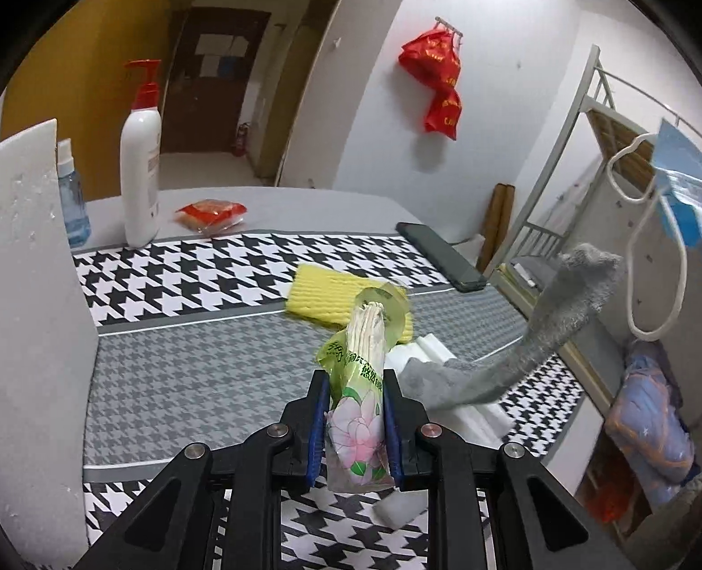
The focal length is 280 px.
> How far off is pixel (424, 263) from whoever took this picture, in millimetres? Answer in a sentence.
In this image, the depth of pixel (424, 263) is roughly 382 millimetres.
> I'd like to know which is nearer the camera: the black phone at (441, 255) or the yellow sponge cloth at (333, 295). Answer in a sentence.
Of the black phone at (441, 255) and the yellow sponge cloth at (333, 295), the shallower in depth is the yellow sponge cloth.
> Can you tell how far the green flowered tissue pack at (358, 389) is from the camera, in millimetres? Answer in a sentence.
The camera is separated from the green flowered tissue pack at (358, 389) by 90 millimetres.
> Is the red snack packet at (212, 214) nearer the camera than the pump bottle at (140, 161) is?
no
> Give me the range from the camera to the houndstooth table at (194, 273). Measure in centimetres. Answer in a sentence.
In camera coordinates, the houndstooth table at (194, 273) has a depth of 23.2 centimetres.
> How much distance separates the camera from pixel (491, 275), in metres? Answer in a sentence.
The camera sees pixel (491, 275) at a depth of 1.287 metres.
